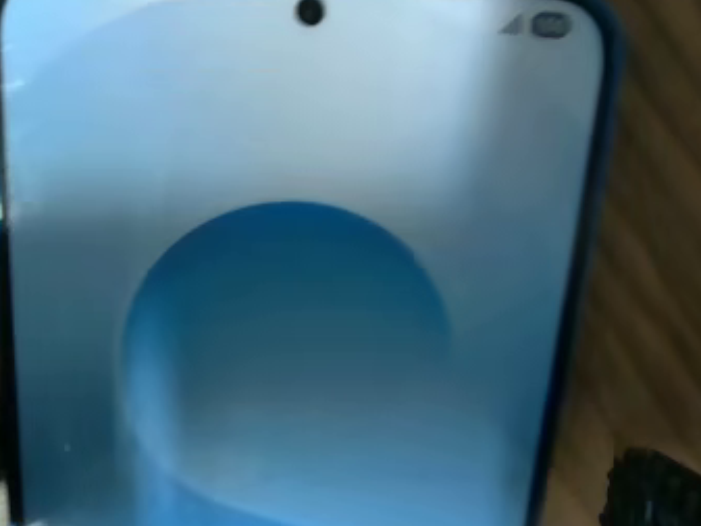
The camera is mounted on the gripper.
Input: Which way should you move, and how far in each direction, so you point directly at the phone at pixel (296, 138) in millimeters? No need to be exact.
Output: right 2 mm, then up 47 mm
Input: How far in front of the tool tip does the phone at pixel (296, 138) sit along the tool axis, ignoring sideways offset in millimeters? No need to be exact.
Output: 10 mm
